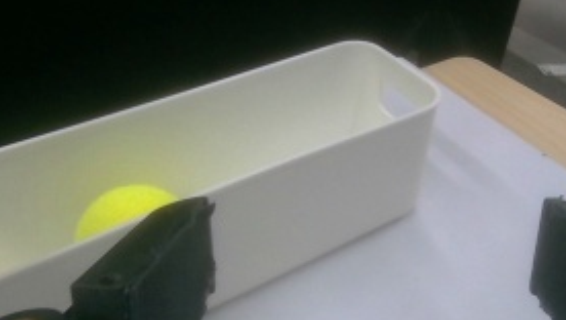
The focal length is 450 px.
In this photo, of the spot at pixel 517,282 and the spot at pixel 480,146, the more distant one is the spot at pixel 480,146.
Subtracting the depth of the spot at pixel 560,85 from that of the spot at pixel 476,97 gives -46.8 inches.
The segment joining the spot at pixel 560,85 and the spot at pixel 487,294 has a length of 68.2 inches.
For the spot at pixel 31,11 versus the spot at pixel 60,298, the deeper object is the spot at pixel 31,11.
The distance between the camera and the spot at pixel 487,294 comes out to 10.1 inches.
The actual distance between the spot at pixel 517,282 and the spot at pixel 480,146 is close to 5.4 inches.
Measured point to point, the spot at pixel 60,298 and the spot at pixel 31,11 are 37.2 inches apart.
